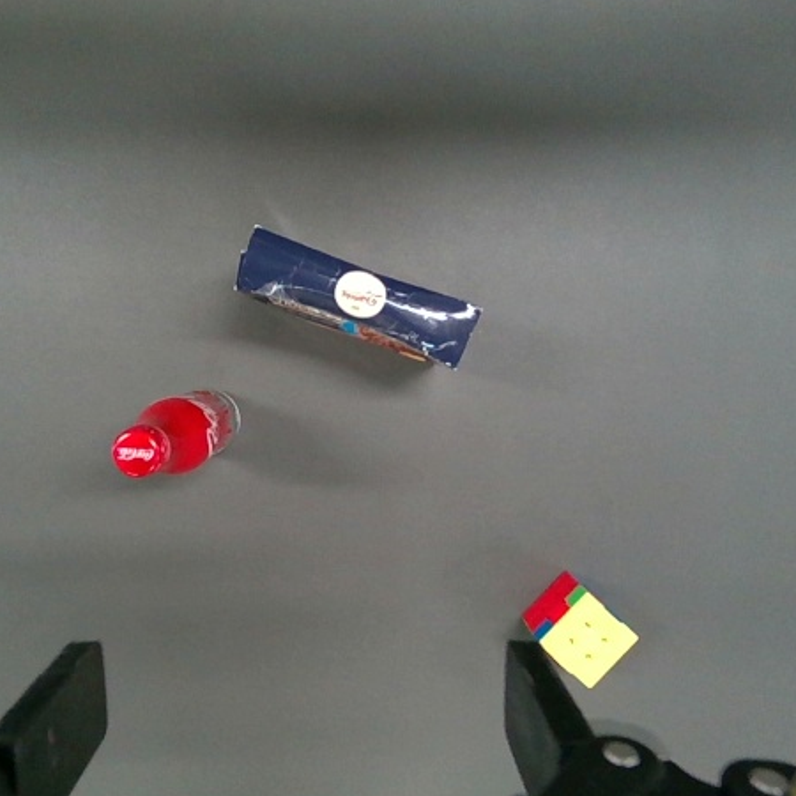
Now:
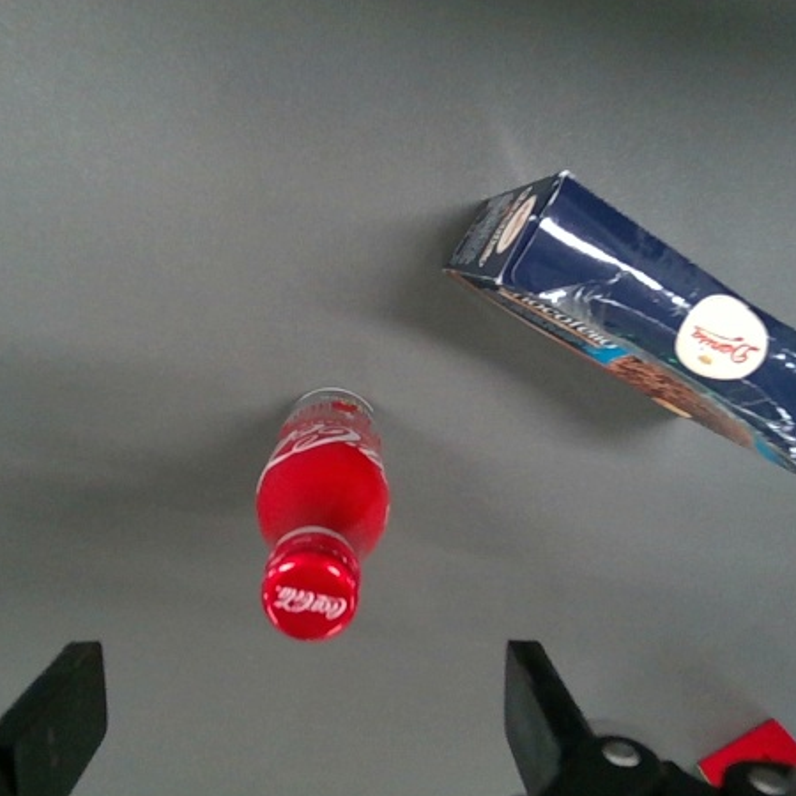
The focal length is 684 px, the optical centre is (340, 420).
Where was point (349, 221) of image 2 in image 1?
[191, 283]
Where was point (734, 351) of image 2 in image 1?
[368, 299]
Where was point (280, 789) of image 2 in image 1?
[224, 688]
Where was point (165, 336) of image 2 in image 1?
[91, 375]
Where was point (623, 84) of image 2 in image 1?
[340, 169]
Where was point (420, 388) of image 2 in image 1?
[258, 378]
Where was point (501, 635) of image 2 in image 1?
[353, 541]
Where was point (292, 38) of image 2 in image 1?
[136, 183]
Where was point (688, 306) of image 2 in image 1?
[335, 280]
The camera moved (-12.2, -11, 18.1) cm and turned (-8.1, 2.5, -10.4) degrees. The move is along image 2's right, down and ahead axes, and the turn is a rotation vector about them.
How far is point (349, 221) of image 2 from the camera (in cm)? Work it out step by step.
In image 1: (191, 283)
Lens distortion: small
With the camera's turn undone = (191, 283) rotated by (8.1, -2.5, 10.4) degrees = (190, 148)
Parallax in x = 190 - 349 = -159 px
Pixels from centre = 190 - 340 = -150 px
Depth = (focal length * move right - pixels from centre * move ahead) / parallax = (684 * (-12.2) - (-150) * 18.1) / (-159) = (-8344.8 - (-2715)) / (-159) = -5629.8 / (-159) = 35.4 cm
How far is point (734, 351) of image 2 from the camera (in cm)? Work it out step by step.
In image 1: (368, 299)
Lens distortion: small
With the camera's turn undone = (368, 299) rotated by (8.1, -2.5, 10.4) degrees = (370, 201)
Parallax in x = 370 - 734 = -364 px
Pixels from centre = 370 - 340 = 30 px
Depth = (focal length * move right - pixels from centre * move ahead) / parallax = (684 * (-12.2) - 30 * 18.1) / (-364) = (-8344.8 - 543) / (-364) = -8887.8 / (-364) = 24.4 cm
